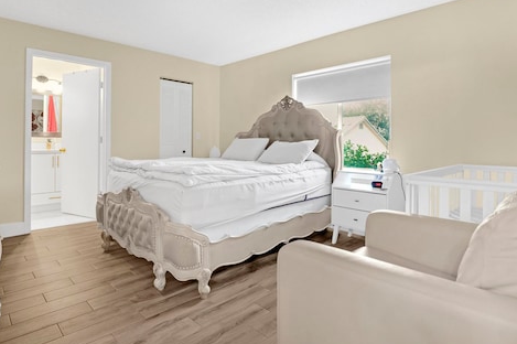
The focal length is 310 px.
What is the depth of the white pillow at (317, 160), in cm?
378.4
